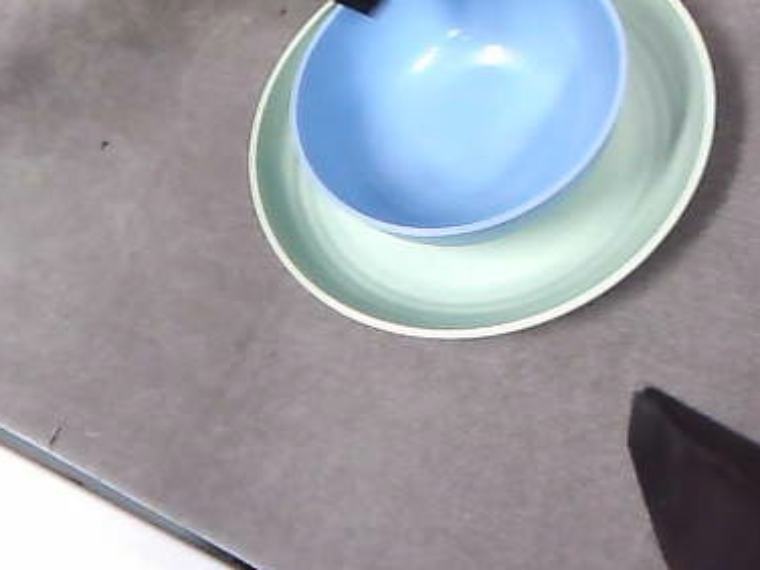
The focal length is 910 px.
> What's the left-right separation from the fingertips to the bowl @ [459, 85]?
Right 7.8 cm
> How far in front of the tool tip does the bowl @ [459, 85] sit along the approach axis, ignoring sideways offset?
32.1 cm
